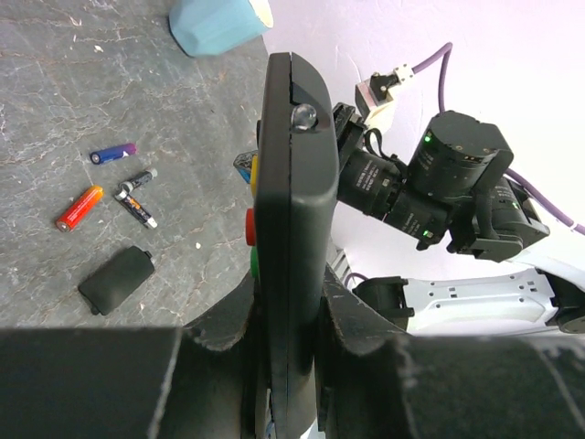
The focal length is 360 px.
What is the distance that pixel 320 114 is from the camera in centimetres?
7.2

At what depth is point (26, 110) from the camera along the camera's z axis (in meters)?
0.242

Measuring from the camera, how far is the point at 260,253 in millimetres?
65

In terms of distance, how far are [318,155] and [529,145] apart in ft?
2.617

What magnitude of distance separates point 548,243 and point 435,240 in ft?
0.437

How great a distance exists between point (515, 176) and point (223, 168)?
1.110ft

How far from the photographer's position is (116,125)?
314mm

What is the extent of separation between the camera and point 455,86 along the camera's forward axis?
72.0 centimetres

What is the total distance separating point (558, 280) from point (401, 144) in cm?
40.2

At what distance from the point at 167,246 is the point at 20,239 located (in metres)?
0.125

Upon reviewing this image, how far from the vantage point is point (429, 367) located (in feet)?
0.100

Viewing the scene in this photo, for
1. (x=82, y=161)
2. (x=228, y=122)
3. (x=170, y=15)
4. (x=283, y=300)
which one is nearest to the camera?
(x=283, y=300)

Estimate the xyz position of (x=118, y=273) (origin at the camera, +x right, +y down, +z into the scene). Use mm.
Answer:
(-133, 39, 263)

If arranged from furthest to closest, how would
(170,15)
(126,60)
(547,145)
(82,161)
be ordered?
(547,145) → (170,15) → (126,60) → (82,161)

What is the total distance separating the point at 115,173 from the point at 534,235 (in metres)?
0.382

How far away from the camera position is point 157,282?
0.306 metres

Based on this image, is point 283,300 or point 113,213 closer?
point 283,300

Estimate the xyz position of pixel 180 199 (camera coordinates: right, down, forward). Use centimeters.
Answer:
(-12.0, -2.1, 36.6)

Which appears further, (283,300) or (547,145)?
(547,145)

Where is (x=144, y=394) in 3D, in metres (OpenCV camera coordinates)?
(-0.013, 0.014, 0.029)

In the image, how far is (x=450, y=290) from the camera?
1.619ft

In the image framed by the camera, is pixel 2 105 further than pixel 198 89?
No

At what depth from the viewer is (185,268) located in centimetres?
34.2
